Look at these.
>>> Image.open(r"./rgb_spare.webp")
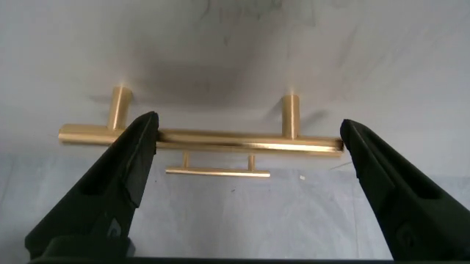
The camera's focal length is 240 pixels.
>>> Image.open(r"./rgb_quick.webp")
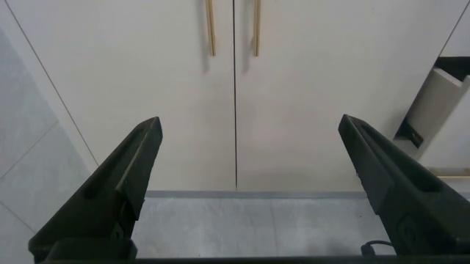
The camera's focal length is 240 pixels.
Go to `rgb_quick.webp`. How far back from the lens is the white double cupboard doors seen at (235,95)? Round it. The white double cupboard doors seen at (235,95) is at a depth of 52 cm.
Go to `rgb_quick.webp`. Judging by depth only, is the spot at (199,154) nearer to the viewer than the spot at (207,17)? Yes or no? no
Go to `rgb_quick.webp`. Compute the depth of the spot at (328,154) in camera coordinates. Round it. Relative to the camera, the spot at (328,154) sits at a depth of 64 cm.
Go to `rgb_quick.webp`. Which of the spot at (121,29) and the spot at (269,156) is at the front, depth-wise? Of the spot at (121,29) and the spot at (269,156), nearest the camera position is the spot at (121,29).
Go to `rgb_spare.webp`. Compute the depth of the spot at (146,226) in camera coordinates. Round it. The depth of the spot at (146,226) is 52 cm.
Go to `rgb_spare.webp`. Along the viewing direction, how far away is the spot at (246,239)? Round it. From where the picture was taken, the spot at (246,239) is about 52 cm away.
